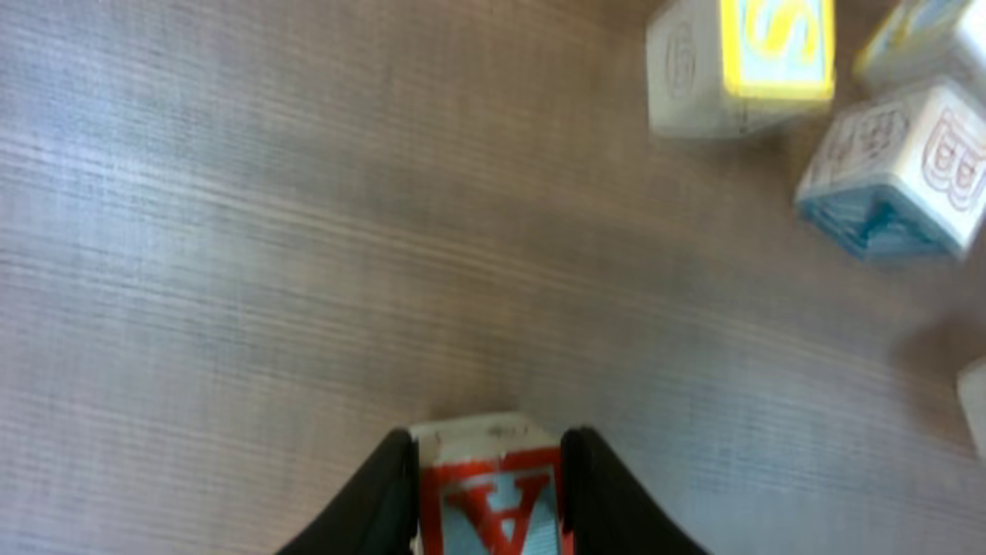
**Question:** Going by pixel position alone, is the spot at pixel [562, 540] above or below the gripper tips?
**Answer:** Below

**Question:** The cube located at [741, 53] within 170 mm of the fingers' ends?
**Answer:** Yes

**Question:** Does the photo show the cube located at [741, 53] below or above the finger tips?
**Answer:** Above

